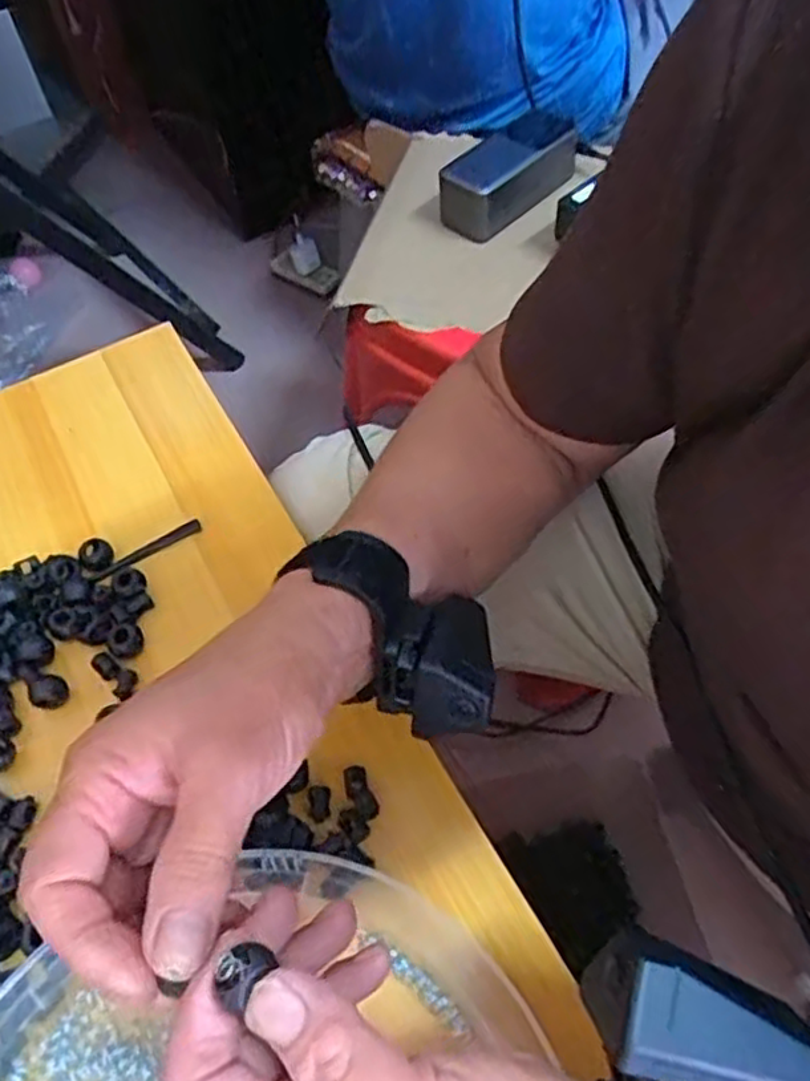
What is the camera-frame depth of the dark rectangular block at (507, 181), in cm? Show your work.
Opposite edges: (444, 226), (570, 131)
Actual size across the line of sight: about 13.8 cm
Size in pixels = sqrt((570 - 444)^2 + (226 - 131)^2) = 158 px
Focal length: about 800 px
Depth = focal length * actual size / size in pixels = 800 * 13.8 / 158 = 69.9 cm
